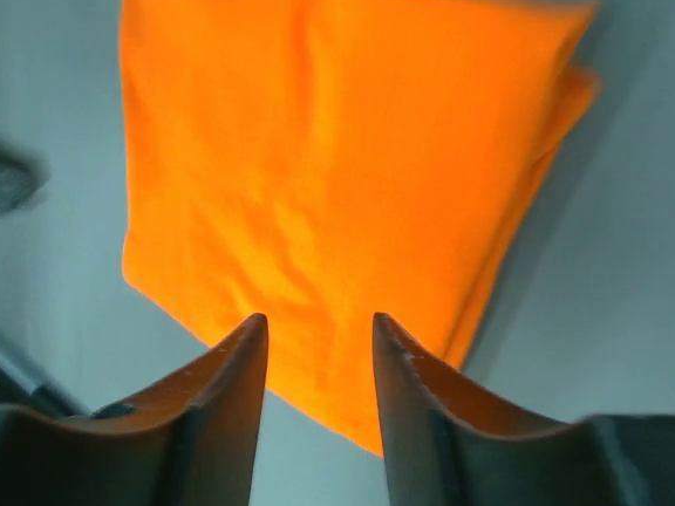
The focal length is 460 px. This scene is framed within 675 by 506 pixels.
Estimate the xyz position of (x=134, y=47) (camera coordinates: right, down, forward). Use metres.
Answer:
(-0.103, -0.105, 0.231)

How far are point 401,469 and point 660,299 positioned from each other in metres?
0.128

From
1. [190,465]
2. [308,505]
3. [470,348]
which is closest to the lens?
[190,465]

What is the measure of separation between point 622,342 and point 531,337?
3.3cm

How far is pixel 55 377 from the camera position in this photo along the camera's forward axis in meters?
0.450

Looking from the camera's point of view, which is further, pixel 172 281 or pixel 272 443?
pixel 272 443

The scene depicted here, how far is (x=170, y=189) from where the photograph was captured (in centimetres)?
24.6

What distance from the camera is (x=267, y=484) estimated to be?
1.036 feet

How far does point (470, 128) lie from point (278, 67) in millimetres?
87

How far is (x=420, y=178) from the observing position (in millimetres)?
173

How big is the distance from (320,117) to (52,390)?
1.450ft

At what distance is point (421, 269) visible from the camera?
0.182 meters

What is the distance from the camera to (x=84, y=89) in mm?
305

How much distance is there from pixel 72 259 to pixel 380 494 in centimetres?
29.9

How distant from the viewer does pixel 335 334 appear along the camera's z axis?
0.213 metres

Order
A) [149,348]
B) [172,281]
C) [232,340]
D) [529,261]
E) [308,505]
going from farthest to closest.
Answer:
1. [149,348]
2. [308,505]
3. [172,281]
4. [529,261]
5. [232,340]

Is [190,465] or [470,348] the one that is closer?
[190,465]

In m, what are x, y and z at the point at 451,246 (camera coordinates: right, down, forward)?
(0.043, -0.002, 0.173)

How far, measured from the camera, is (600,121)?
0.528ft

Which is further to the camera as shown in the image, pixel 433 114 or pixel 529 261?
pixel 529 261

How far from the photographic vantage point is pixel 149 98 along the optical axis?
0.233 m

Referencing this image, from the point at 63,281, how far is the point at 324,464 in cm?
27.4

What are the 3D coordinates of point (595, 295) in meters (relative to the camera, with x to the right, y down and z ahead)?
(0.099, 0.016, 0.176)
